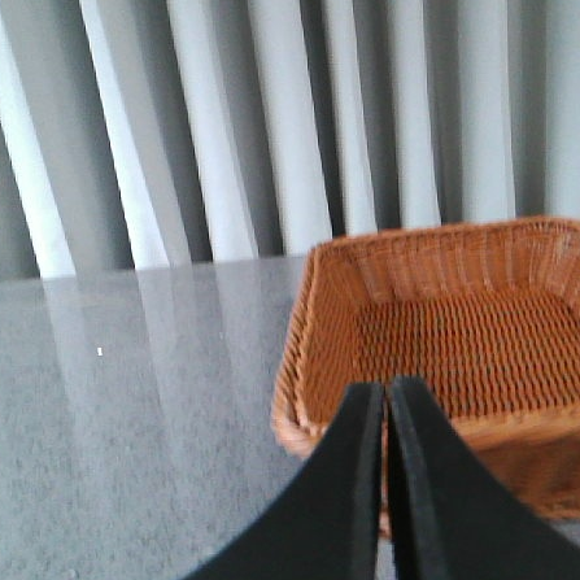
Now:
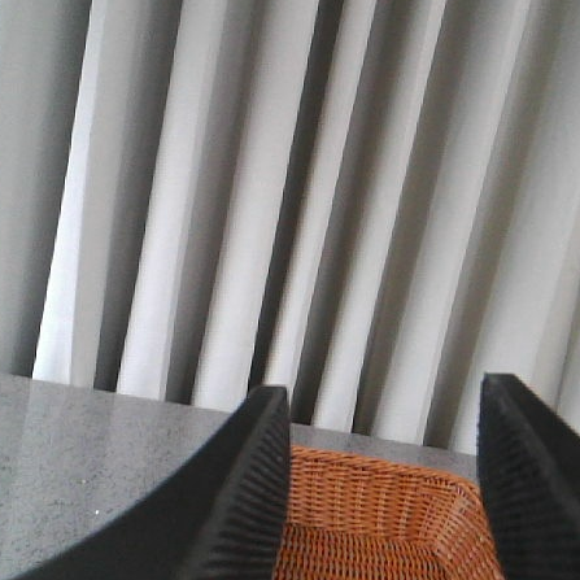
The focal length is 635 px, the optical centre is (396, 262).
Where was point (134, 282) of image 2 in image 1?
[193, 156]
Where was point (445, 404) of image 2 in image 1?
[529, 189]
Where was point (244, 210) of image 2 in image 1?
[268, 46]
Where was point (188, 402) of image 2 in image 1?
[283, 257]
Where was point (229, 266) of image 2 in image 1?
[273, 109]
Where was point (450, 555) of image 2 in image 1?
[564, 285]
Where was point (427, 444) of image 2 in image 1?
hidden
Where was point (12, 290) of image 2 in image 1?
[88, 194]
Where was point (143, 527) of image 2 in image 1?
on the gripper
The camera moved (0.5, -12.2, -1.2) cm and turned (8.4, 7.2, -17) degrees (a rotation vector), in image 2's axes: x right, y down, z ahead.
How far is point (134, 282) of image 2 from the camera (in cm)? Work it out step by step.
Same point in image 1: (193, 156)
Lens distortion: small
Without the rotation = (193, 156) rotated by (-8.4, -7.2, 17) degrees = (135, 178)
Disparity in y = 178 - 282 = -104 px
Pixels from centre = 178 - 262 = -84 px
Depth = (focal length × move down - pixels from centre × move ahead) / disparity = (635 × (-12.2) - (-84) × (-1.2)) / (-104) = (-7747 - 100.8) / (-104) = -7847.8 / (-104) = 75.5 cm
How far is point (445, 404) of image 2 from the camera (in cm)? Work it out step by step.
Same point in image 1: (529, 189)
Lens distortion: small
Without the rotation = (529, 189) rotated by (-8.4, -7.2, 17) degrees = (450, 311)
Disparity in y = 311 - 404 = -93 px
Pixels from centre = 311 - 262 = 49 px
Depth = (focal length × move down - pixels from centre × move ahead) / disparity = (635 × (-12.2) - 49 × (-1.2)) / (-93) = (-7747 - (-58.8)) / (-93) = -7688.2 / (-93) = 82.7 cm
